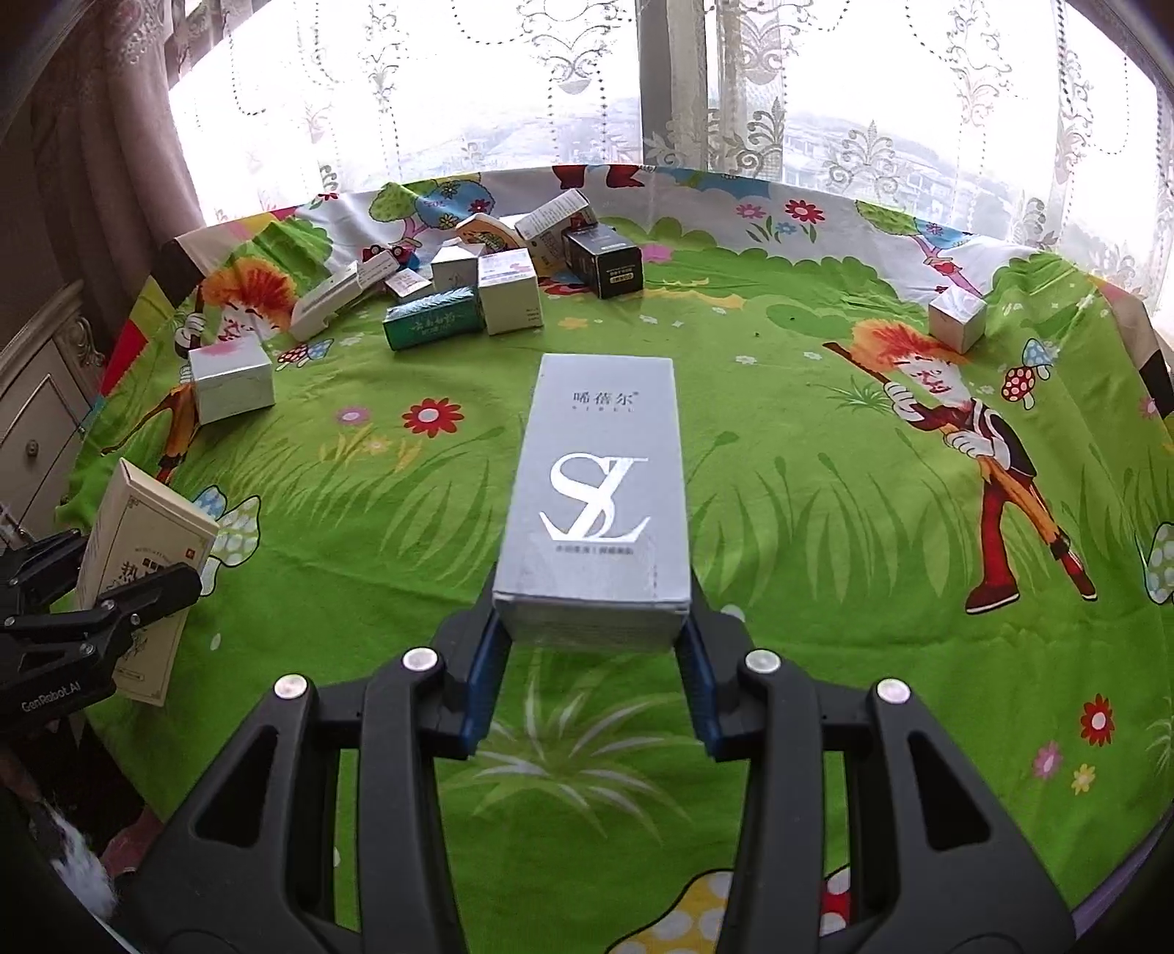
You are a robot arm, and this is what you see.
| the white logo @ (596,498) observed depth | 4.1 inches |
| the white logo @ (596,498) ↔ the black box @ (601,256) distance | 10.4 inches |
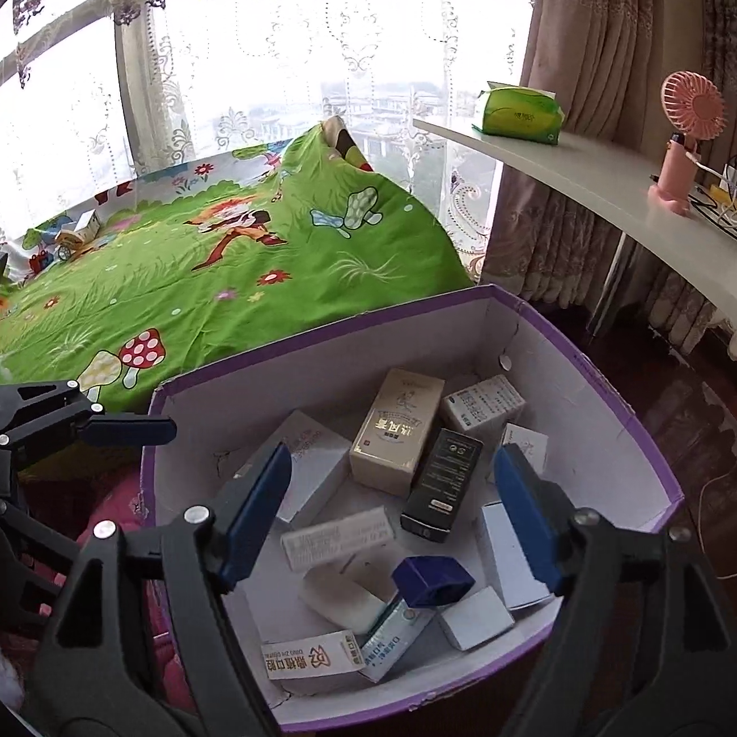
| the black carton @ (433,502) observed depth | 9.4 inches |
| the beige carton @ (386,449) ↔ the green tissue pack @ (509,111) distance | 20.0 inches |
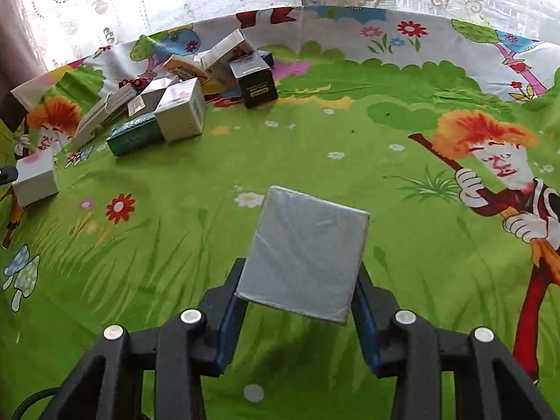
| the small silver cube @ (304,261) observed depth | 3.7 inches |
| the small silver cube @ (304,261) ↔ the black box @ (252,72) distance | 9.1 inches |
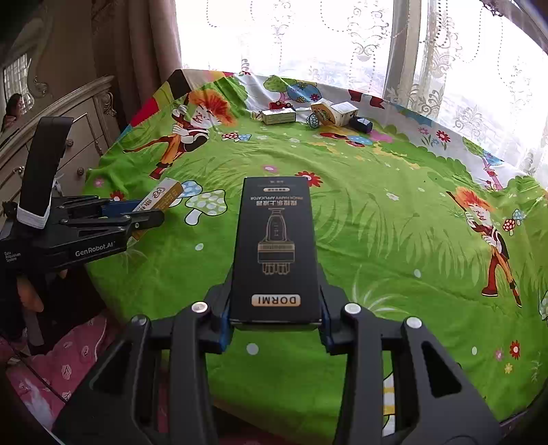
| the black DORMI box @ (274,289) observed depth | 3.3 inches |
